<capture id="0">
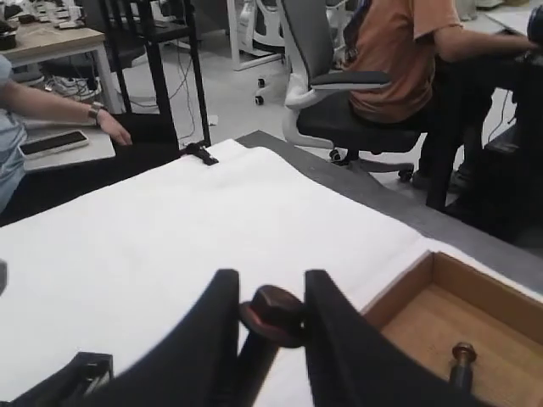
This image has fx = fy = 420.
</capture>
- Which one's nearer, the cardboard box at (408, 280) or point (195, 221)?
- the cardboard box at (408, 280)
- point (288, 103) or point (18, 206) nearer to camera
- point (18, 206)
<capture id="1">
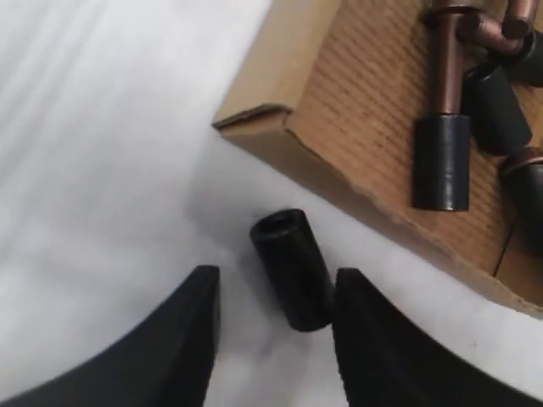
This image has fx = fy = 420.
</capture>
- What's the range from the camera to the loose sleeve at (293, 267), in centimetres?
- ~11.7 cm
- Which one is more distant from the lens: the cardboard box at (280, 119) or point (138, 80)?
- point (138, 80)
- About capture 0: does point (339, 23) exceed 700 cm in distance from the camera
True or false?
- false
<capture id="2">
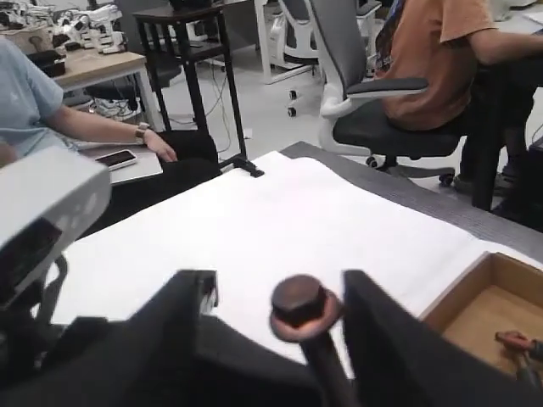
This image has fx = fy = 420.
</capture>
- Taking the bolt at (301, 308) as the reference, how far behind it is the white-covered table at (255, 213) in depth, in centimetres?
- ~52.1 cm
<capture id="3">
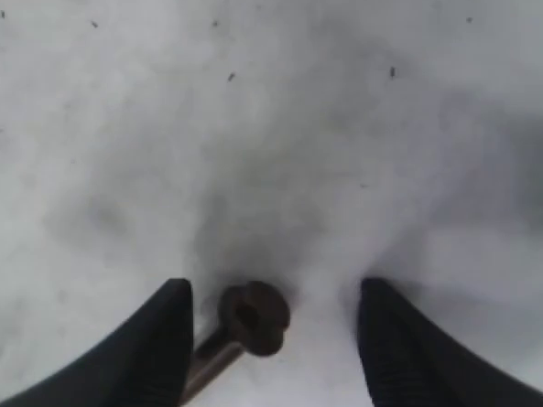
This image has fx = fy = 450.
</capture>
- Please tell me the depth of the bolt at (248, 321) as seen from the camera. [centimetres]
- ~11.8 cm
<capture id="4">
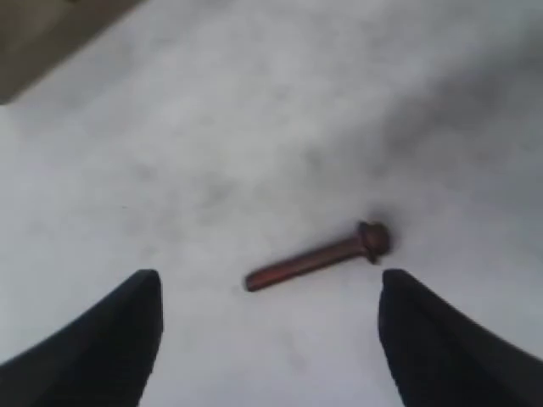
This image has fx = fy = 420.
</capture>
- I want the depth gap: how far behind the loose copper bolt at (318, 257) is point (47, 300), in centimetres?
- ~6.3 cm
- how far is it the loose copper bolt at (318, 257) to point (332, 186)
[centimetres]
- ~3.4 cm
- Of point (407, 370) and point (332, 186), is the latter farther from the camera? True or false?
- true
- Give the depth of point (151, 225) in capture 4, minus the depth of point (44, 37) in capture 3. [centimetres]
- 11.4 cm
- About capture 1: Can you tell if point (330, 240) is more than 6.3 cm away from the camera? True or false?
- true
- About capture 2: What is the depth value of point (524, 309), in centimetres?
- ~42.8 cm
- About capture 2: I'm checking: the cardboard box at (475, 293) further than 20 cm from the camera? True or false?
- true
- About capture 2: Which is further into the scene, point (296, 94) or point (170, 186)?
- point (296, 94)
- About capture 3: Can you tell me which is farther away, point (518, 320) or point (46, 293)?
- point (46, 293)
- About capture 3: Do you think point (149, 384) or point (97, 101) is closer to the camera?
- point (149, 384)
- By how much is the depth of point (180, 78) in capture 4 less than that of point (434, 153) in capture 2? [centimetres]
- 125.2 cm
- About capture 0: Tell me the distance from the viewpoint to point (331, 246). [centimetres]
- ~52.1 cm
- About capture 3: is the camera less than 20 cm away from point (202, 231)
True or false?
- true
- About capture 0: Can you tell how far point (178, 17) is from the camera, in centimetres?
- ~201.6 cm
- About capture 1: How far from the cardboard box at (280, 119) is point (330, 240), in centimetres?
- ~6.5 cm
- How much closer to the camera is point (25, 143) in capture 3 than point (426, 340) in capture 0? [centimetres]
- 27.7 cm
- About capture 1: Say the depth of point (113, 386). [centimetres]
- ~6.3 cm
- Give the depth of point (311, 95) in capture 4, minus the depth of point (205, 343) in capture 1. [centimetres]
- 9.3 cm
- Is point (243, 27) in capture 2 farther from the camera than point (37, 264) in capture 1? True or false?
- true
